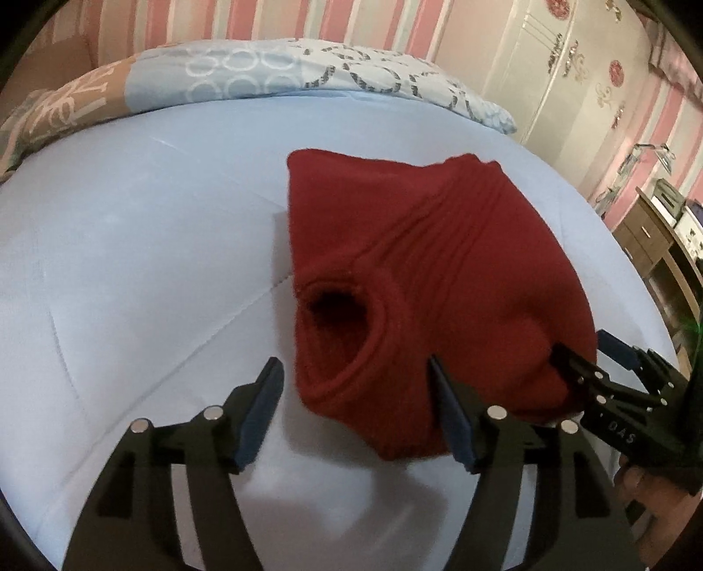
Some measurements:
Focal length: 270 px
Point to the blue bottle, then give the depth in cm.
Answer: No blue bottle in this image.
Guess how far the spot at 143,402 is from the lens. (Unit: cm)
Answer: 11.4 centimetres.
Locate the folded quilt and estimate the distance from the camera (cm).
Answer: 263,74, 48.2 centimetres
What is the depth value of the blue bed sheet at 131,263 in cm?
Answer: 17.0 centimetres.
